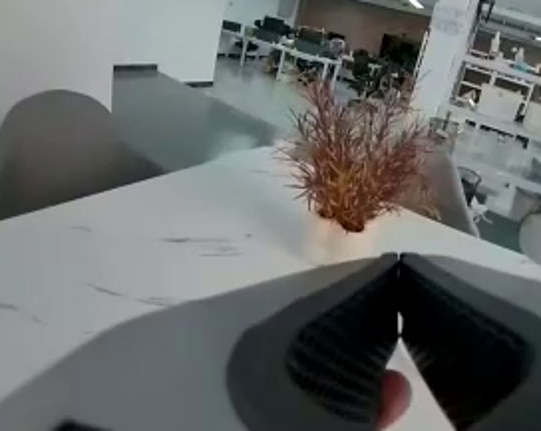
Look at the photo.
Is the distance from the camera to the spot at (466, 223) greater than the distance to the spot at (325, 12)? Write 1 for yes and 0 for no.
=> 0
Where along the depth axis is the spot at (498, 92), counting from the camera? [m]
=> That's 1.62 m.
How far away does the spot at (146, 78) sit from the point where this was shot? [m]
=> It's about 3.82 m away.
Can you estimate how far the spot at (524, 159) is from the spot at (203, 169)? [m]
=> About 2.40 m, straight-line.
Compare the depth of the spot at (524, 159) and the spot at (203, 169); which is closer to the camera?
=> The spot at (203, 169) is closer to the camera.
Work out how far the spot at (388, 201) is from the camera's viewpoint. [m]
=> It's roughly 0.35 m from the lens.
what's the real distance the spot at (146, 78) to the spot at (325, 12)
[m]
=> ~3.18 m
